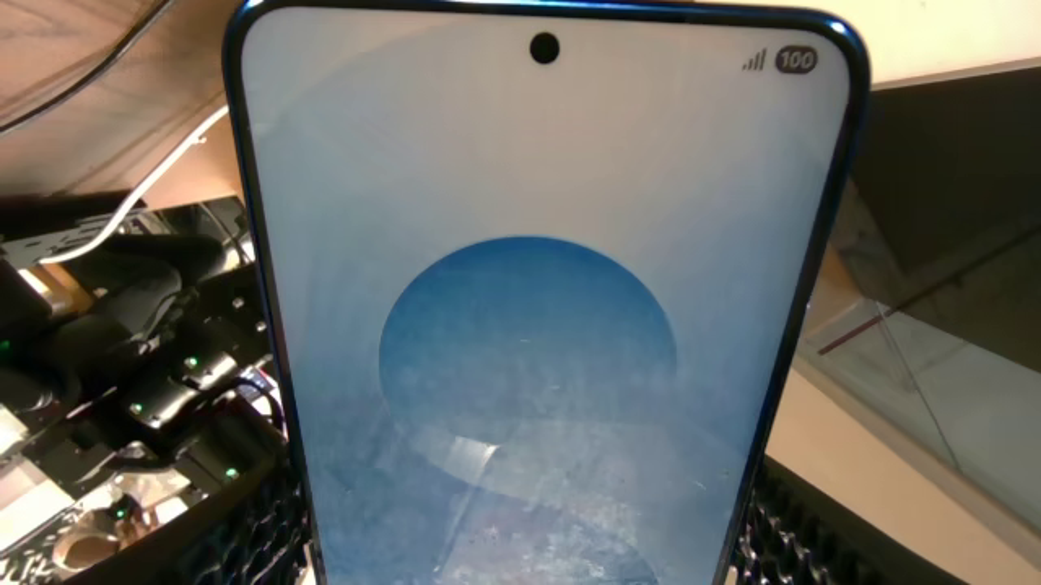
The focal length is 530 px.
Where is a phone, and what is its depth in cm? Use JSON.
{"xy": [544, 171], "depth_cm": 6.8}
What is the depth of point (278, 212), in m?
0.071
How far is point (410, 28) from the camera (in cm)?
6.2
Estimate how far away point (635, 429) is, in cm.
8.3
